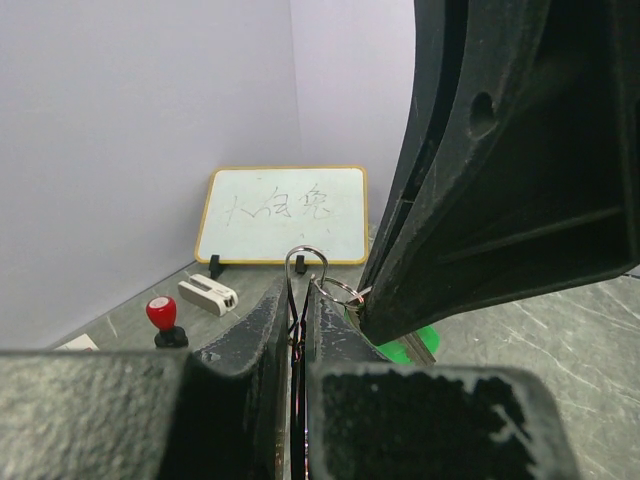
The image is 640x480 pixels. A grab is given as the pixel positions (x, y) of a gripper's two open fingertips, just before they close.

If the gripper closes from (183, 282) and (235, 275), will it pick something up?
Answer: No

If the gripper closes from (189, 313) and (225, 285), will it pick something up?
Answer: Yes

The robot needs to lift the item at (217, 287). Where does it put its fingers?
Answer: [[196, 317], [240, 291]]

